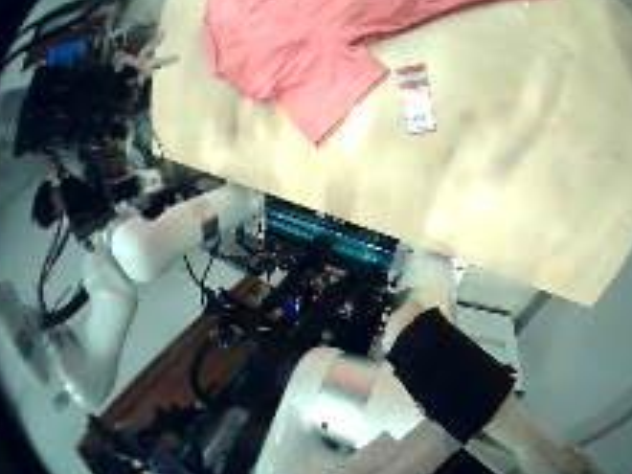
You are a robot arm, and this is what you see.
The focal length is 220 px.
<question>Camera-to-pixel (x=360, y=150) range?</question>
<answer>30.6 centimeters</answer>
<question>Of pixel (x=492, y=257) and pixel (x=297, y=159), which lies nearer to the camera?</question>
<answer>pixel (x=492, y=257)</answer>
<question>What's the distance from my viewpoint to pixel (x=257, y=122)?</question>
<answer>37.9 centimeters</answer>
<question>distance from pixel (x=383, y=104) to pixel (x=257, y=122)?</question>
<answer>24.0 centimeters</answer>
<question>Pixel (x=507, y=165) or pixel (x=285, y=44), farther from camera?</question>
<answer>pixel (x=285, y=44)</answer>
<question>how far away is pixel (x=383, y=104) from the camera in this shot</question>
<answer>25.7 centimeters</answer>
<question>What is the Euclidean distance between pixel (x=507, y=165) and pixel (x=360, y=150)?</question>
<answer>21.2 centimeters</answer>
